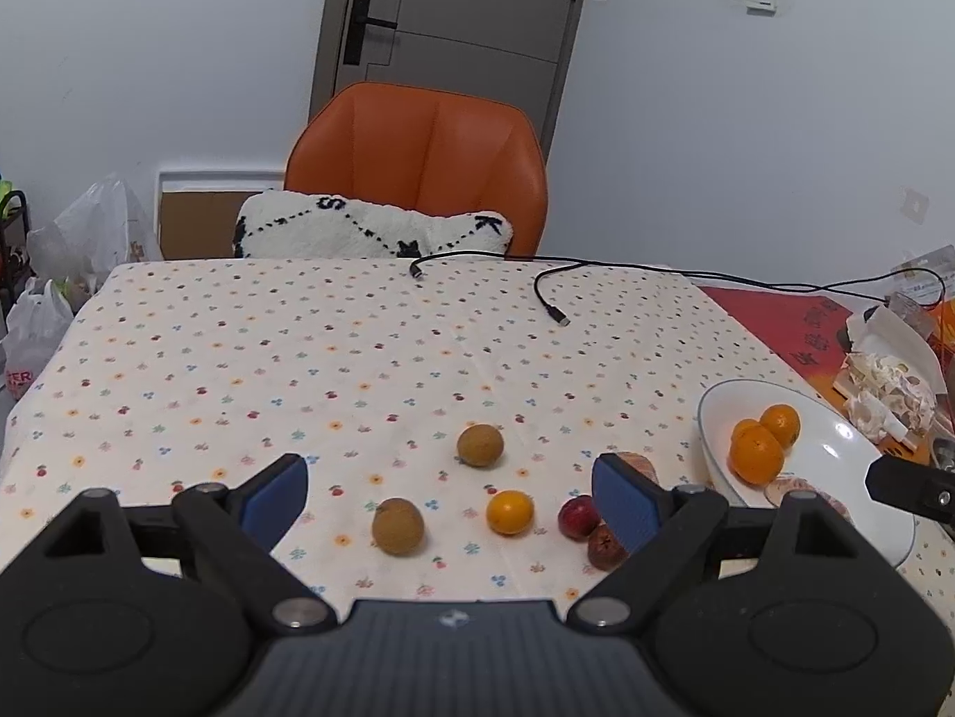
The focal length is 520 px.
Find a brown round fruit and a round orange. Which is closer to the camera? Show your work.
Brown round fruit: at (482, 443), depth ≈ 29.9 cm
Round orange: at (509, 512), depth ≈ 25.8 cm
Depths: 25.8 < 29.9
Closer: round orange
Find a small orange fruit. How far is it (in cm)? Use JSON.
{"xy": [779, 418], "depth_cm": 34.0}
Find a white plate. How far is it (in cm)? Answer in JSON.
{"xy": [833, 456], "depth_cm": 34.3}
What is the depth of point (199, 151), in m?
1.43
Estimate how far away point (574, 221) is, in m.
1.71
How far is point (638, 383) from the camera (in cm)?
42.3
